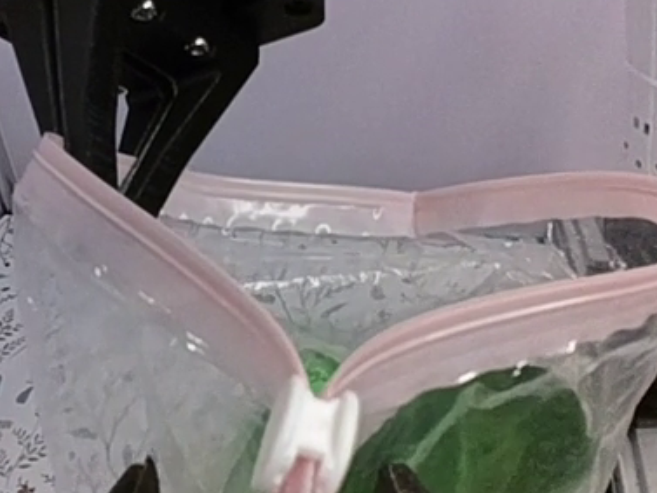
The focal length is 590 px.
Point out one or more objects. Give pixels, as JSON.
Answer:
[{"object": "white slider", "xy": [307, 438]}]

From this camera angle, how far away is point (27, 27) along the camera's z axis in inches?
5.39

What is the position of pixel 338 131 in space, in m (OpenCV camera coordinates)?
(0.012, -0.126, 0.645)

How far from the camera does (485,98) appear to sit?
60.1 centimetres

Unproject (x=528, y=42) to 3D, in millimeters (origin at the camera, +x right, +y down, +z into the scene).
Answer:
(208, -203, 560)

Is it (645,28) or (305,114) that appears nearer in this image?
(645,28)

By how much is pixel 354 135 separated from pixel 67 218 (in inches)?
21.59

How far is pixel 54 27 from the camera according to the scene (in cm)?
13.3

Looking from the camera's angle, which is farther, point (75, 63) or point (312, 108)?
point (312, 108)

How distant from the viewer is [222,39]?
0.159 meters

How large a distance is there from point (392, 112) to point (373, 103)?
2.3 centimetres

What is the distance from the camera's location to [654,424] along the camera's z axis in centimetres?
39.6

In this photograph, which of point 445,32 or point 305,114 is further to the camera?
point 305,114

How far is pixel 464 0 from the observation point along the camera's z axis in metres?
0.544

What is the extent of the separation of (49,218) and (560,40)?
22.29 inches

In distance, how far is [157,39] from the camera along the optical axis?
0.148 m

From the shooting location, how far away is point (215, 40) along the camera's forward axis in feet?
0.515
